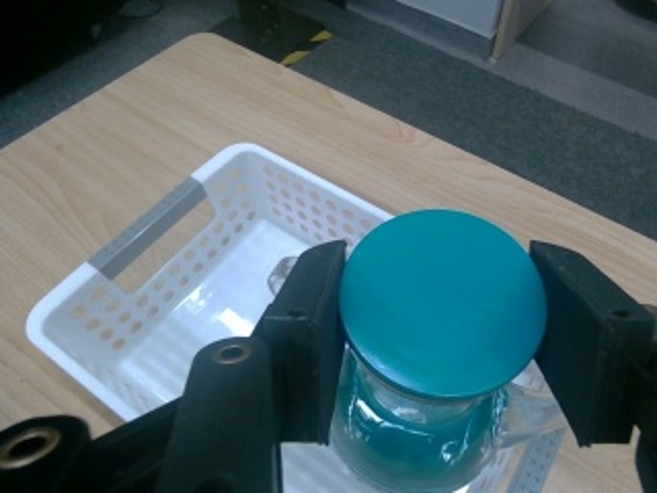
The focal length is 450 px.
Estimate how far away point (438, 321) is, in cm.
8.0
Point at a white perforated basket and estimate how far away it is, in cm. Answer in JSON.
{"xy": [122, 333], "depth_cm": 28.6}
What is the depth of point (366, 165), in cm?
40.6
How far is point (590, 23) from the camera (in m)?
1.64
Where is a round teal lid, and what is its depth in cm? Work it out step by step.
Location: (442, 286)
Edges: (339, 304), (545, 304)
Size in the image = 545 - 339 = 206 px
Actual size ≈ 3.8 cm
Depth = focal length × actual size / size in the image = 450 × 3.8 / 206 = 8.3 cm
